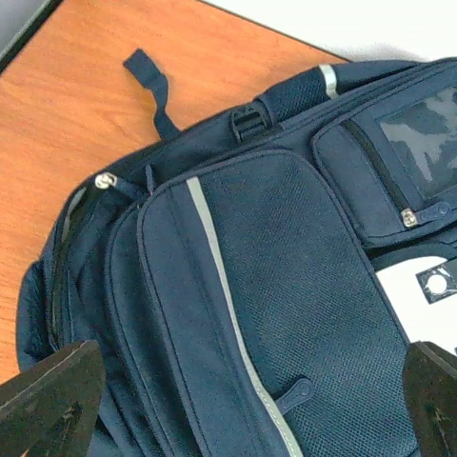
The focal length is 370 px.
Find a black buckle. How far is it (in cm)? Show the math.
Pixel: (248, 121)
Edges: (231, 128), (263, 115)
Apparent span = sqrt((263 - 231)^2 + (128 - 115)^2) = 35 px
Real span ≈ 3.2 cm
Depth = focal length * real span / apparent span = 370 * 3.2 / 35 = 33.8 cm
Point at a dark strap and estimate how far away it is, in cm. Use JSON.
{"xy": [138, 64], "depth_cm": 38.3}
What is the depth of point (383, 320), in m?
0.270
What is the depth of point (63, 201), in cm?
31.7
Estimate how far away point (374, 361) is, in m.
0.257
